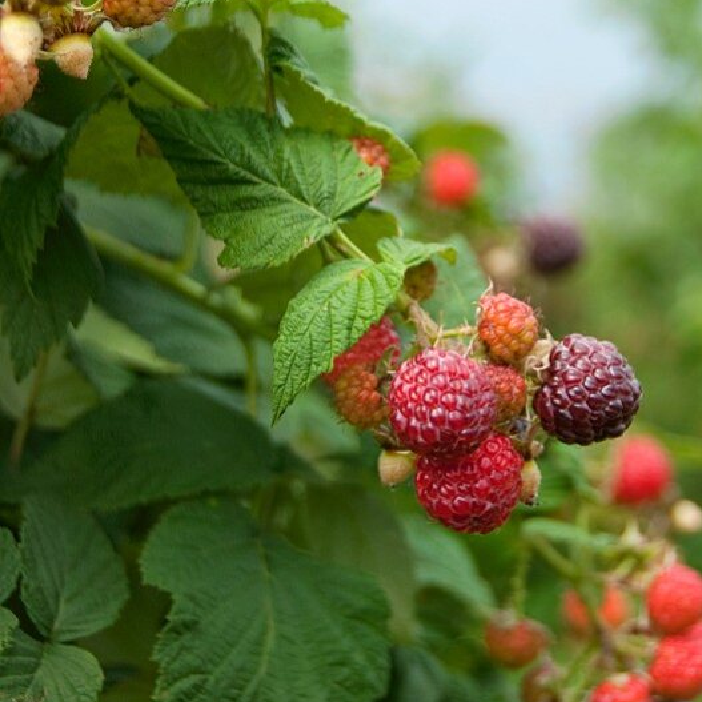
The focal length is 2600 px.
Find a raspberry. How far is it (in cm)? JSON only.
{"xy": [586, 390], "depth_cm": 37.1}
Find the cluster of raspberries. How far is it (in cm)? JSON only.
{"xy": [482, 408], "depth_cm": 36.3}
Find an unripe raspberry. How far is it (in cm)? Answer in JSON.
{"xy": [441, 404], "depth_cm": 36.0}
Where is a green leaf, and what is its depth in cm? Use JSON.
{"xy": [261, 650], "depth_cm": 42.4}
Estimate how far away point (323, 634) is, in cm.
43.4
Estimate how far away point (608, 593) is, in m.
0.51
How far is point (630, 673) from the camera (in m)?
0.48
